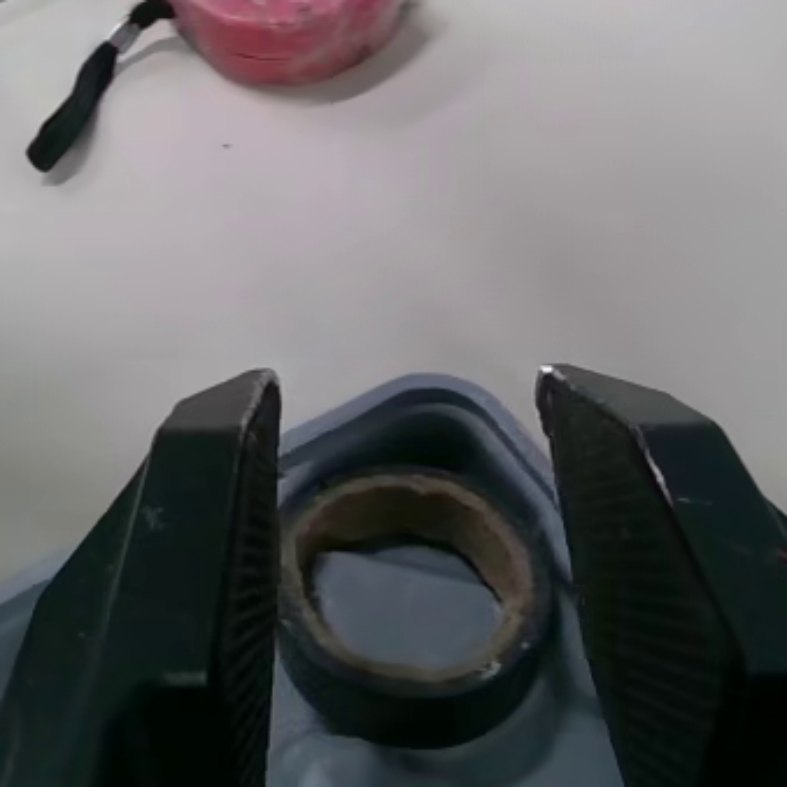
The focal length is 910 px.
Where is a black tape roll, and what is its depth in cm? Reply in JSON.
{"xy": [394, 706], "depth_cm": 12.6}
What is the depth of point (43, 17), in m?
0.255
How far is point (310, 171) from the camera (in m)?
0.211
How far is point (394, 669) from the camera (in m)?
0.131
